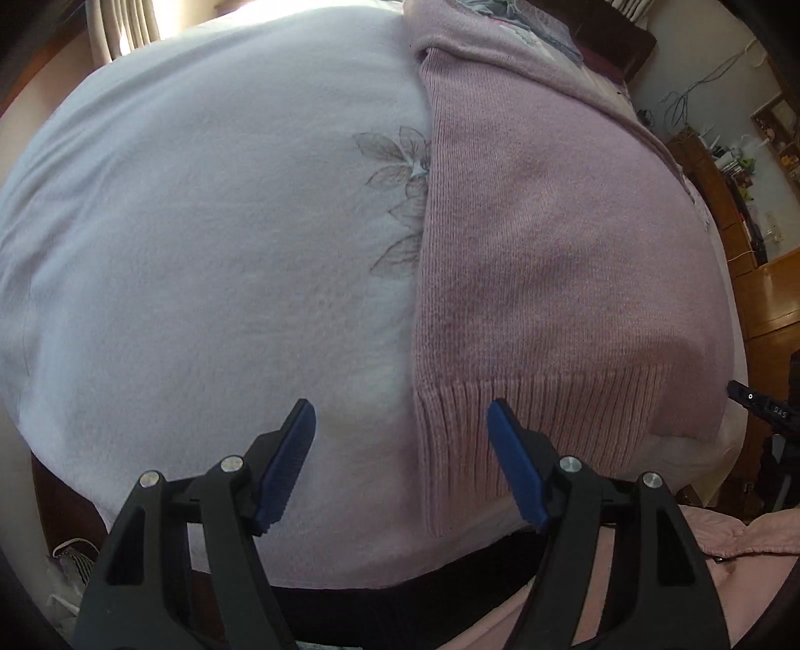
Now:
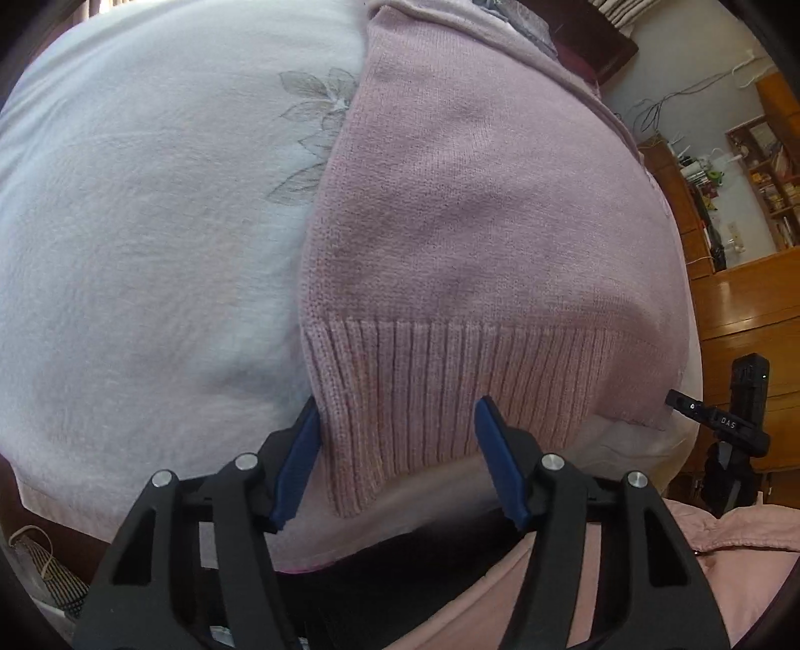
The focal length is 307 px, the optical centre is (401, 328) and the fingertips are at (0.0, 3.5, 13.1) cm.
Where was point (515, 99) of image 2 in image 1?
[568, 143]
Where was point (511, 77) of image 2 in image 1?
[560, 116]
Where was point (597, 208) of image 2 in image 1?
[649, 250]
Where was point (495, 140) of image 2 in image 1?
[559, 196]
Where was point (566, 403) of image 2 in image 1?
[625, 430]
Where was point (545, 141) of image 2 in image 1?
[600, 186]
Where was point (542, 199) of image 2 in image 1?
[603, 252]
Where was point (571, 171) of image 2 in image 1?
[624, 215]
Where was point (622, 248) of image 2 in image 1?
[671, 286]
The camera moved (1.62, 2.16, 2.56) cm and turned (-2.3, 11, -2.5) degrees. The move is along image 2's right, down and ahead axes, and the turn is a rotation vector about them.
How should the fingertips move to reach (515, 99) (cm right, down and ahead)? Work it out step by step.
In image 1: (568, 143)
Lens distortion: too large to triangulate
Estimated depth ~ 15.7 cm
Right of the camera ~ 7.9 cm
Down from the camera ~ -15.8 cm
Offset = (right, down, depth) - fingertips = (7.9, -15.8, 15.7) - (0.0, 3.5, 13.1) = (7.9, -19.3, 2.6) cm
Is that point where the fingertips would close? no
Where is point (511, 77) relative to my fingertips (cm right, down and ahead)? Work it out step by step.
In image 1: (560, 116)
Lens distortion: too large to triangulate
Estimated depth ~ 16.6 cm
Right of the camera ~ 8.5 cm
Down from the camera ~ -19.5 cm
Offset = (right, down, depth) - fingertips = (8.5, -19.5, 16.6) - (0.0, 3.5, 13.1) = (8.5, -23.0, 3.5) cm
Is that point where the fingertips would close? no
